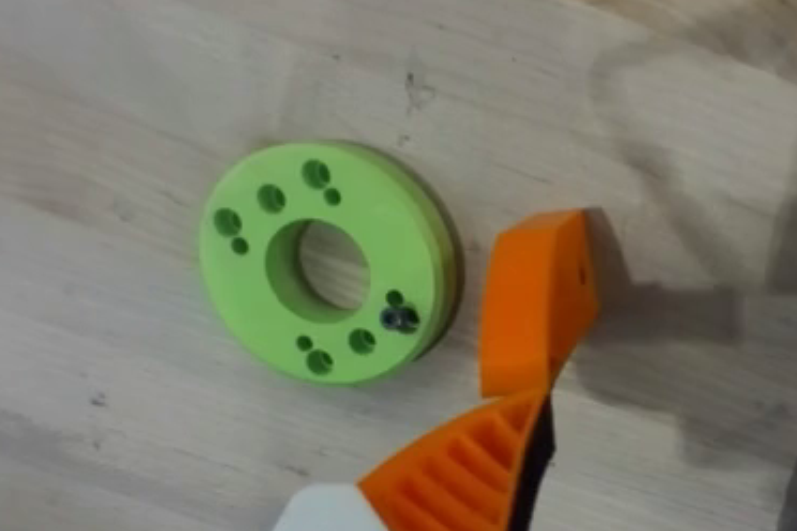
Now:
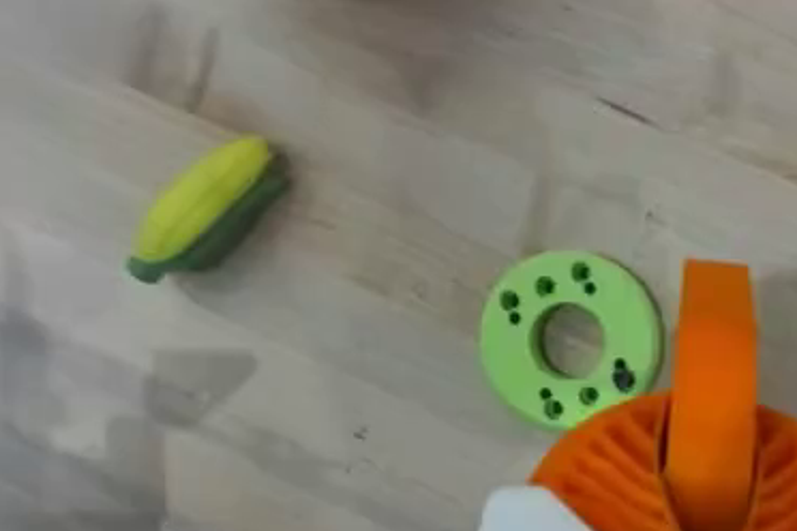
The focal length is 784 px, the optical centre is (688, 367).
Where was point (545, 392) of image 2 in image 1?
[303, 341]
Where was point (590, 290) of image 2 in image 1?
[334, 199]
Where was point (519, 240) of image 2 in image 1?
[239, 129]
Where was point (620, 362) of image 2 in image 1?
[395, 295]
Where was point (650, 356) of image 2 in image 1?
[433, 286]
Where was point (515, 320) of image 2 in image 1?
[241, 248]
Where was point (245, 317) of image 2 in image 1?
out of view
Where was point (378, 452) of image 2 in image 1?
[129, 422]
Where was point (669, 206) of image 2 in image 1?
[435, 61]
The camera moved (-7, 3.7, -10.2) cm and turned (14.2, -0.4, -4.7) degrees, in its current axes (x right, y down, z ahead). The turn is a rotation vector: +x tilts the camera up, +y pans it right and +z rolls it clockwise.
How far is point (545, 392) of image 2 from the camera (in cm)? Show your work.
In image 1: (303, 341)
Lens distortion: small
With the camera's turn undone = (303, 341) rotated by (-14.2, 0.4, 4.7) degrees = (298, 505)
Parallax in x = 298 - 545 = -247 px
Pixels from centre = 298 - 688 = -390 px
Depth = (focal length * move right - pixels from centre * move ahead) / parallax = (784 * (-7) - (-390) * (-10.2)) / (-247) = (-5488 - 3978) / (-247) = -9466 / (-247) = 38.3 cm
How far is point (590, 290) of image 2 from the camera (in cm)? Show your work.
In image 1: (334, 199)
Lens distortion: small
With the camera's turn undone = (334, 199) rotated by (-14.2, 0.4, 4.7) degrees = (356, 369)
Parallax in x = 356 - 590 = -234 px
Pixels from centre = 356 - 688 = -332 px
Depth = (focal length * move right - pixels from centre * move ahead) / parallax = (784 * (-7) - (-332) * (-10.2)) / (-234) = (-5488 - 3386.4) / (-234) = -8874.4 / (-234) = 37.9 cm
